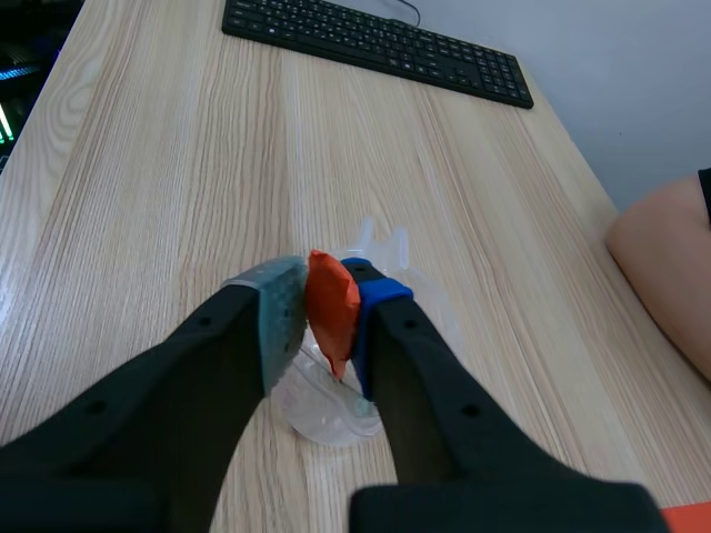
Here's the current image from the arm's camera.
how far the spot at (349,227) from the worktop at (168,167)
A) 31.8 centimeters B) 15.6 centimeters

B

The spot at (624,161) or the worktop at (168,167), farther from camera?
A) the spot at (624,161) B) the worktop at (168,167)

A

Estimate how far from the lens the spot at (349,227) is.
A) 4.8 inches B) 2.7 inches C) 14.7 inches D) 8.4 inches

C

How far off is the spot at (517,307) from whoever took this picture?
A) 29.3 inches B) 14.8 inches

B

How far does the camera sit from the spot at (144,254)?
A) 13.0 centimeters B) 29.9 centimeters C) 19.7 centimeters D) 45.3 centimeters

B

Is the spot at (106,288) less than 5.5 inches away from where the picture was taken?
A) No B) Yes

A

